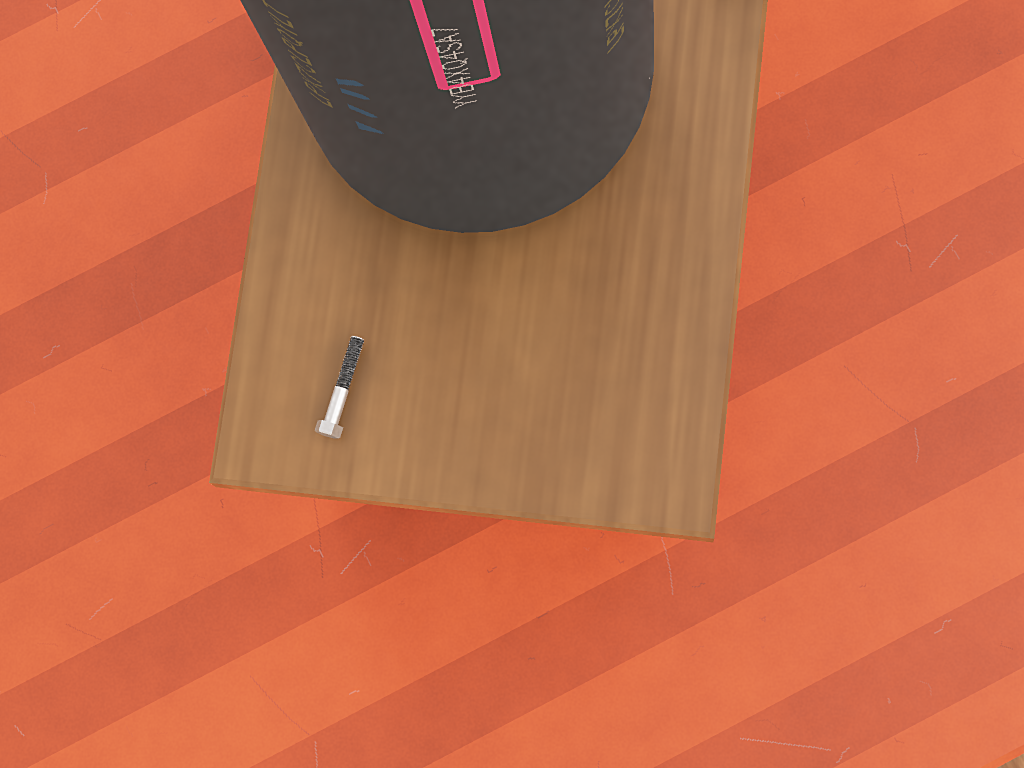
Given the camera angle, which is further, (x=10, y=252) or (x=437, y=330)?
(x=10, y=252)

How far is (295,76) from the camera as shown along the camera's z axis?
0.30 m

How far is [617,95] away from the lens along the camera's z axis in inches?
12.85

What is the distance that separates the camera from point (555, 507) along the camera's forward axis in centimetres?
35.2

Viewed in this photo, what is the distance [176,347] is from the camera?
47.2cm

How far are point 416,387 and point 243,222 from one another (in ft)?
0.45

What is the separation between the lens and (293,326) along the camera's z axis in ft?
1.19

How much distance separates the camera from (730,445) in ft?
1.49

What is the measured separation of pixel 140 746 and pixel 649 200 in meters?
0.20

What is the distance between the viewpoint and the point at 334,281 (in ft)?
1.20

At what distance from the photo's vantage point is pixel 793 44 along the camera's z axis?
476 mm

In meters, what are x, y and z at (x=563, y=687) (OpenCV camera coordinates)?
(0.013, 0.076, 0.445)

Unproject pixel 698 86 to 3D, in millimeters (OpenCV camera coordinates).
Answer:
(38, -61, 368)

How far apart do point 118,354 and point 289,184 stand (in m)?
0.12

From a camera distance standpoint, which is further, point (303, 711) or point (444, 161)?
point (303, 711)

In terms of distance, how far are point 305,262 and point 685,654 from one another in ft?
0.49

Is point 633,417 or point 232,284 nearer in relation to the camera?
point 633,417
